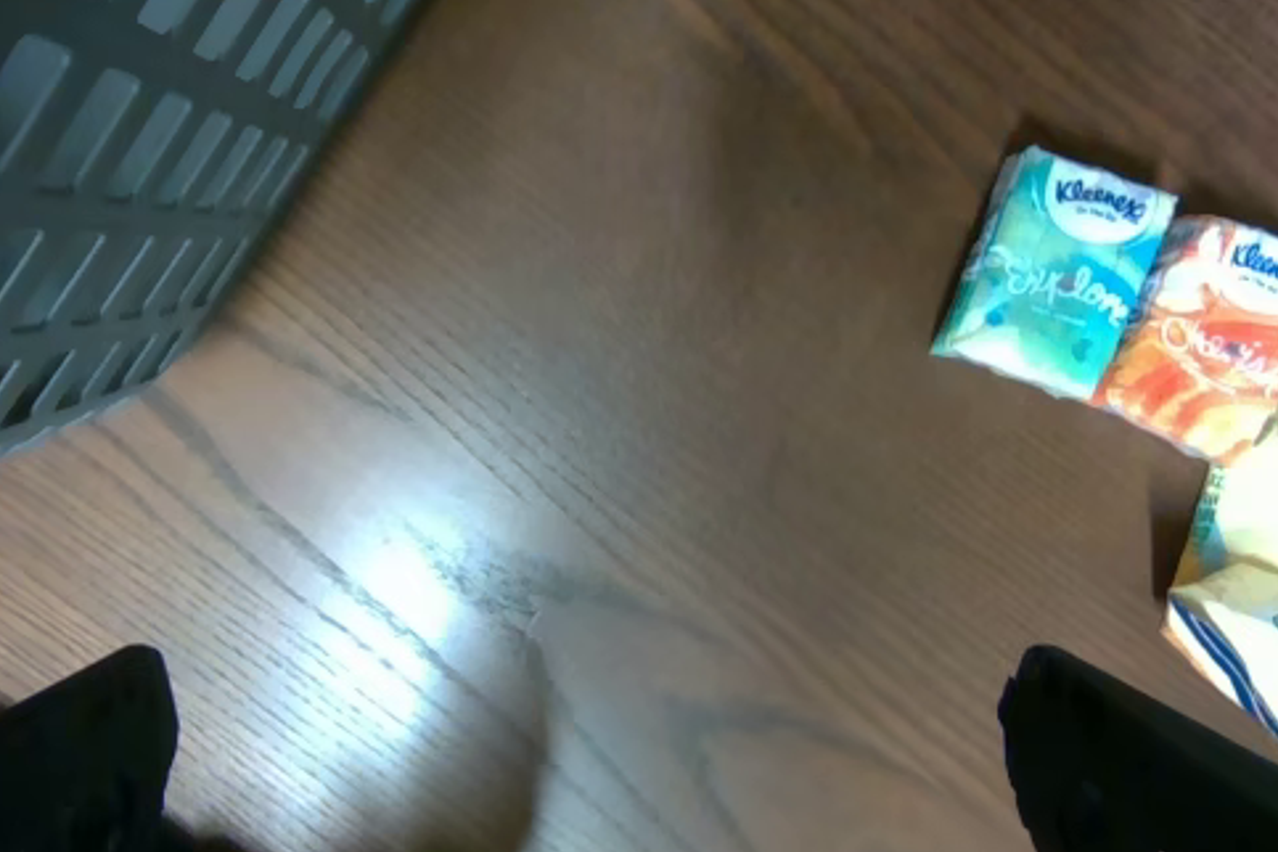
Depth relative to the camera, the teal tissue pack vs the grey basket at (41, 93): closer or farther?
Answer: Farther
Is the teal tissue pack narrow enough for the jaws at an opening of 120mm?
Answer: Yes
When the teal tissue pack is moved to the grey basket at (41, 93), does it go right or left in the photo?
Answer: Left
